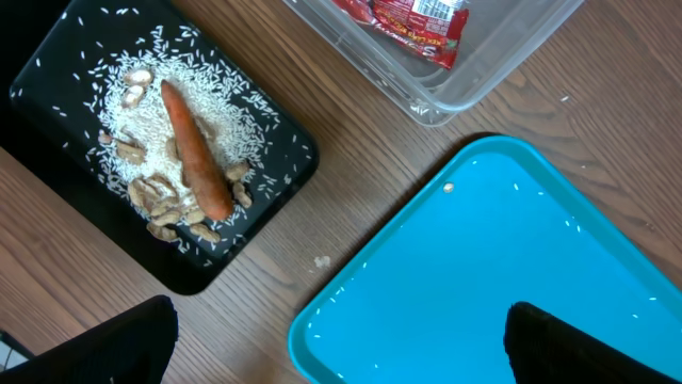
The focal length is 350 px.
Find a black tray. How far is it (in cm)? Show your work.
Pixel: (46, 86)
Endpoints: (60, 194), (205, 37)
Apparent size = √((205 − 60)² + (194 − 37)²) = 214 px
Real size ≈ 19.3 cm
Depth = focal length × real size ÷ apparent size = 350 × 19.3 ÷ 214 = 31.6 cm
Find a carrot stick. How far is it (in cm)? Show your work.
Pixel: (205, 176)
Endpoints: (161, 85), (224, 219)
Apparent size = √((224 − 161)² + (219 − 85)²) = 148 px
Real size ≈ 13.2 cm
Depth = focal length × real size ÷ apparent size = 350 × 13.2 ÷ 148 = 31.2 cm
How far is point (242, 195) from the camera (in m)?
0.322
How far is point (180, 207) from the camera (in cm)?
32.3
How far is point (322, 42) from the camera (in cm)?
30.1
